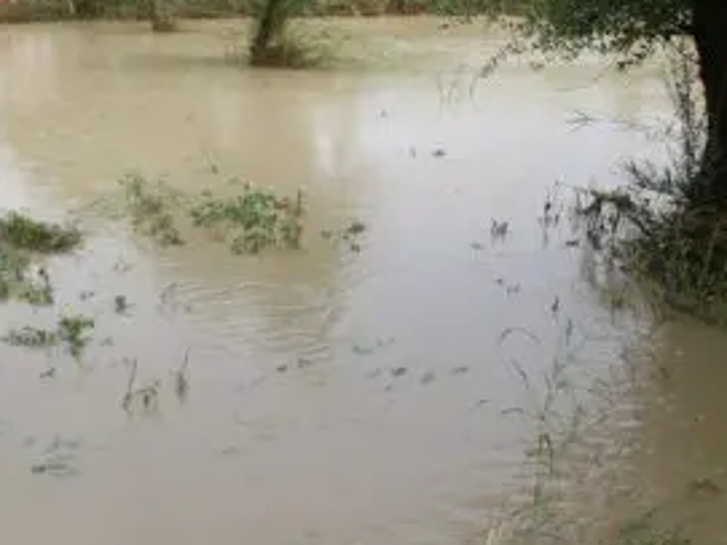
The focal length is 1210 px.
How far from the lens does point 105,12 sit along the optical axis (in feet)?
101

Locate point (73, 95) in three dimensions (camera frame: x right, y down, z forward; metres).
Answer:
(-4.24, -2.59, 17.33)

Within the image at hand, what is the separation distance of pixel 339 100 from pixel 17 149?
545 cm

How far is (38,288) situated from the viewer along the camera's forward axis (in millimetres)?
7794

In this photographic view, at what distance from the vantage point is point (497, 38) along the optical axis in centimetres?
2682

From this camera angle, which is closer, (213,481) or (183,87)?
(213,481)

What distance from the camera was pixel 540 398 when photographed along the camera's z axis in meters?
6.39

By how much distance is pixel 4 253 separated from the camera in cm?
854

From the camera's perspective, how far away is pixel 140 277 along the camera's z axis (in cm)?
827

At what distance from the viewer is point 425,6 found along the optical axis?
32.5 m

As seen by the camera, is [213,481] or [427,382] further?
[427,382]

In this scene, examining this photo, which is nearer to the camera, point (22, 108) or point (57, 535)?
point (57, 535)

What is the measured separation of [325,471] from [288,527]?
1.86 ft

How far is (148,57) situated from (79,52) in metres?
2.02

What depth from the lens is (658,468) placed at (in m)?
5.57

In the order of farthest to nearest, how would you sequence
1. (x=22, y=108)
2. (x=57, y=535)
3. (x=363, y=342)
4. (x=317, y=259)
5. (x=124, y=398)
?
(x=22, y=108) → (x=317, y=259) → (x=363, y=342) → (x=124, y=398) → (x=57, y=535)

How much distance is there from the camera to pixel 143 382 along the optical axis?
6.38 metres

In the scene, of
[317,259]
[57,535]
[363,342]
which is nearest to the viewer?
[57,535]

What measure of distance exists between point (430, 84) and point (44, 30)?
1332 centimetres

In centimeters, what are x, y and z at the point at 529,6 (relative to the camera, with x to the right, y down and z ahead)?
(109, -177, 817)

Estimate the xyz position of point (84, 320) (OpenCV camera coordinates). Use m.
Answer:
(-1.67, 0.29, 7.16)

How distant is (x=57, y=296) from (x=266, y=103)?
936 cm

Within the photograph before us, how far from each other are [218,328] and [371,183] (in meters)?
4.61
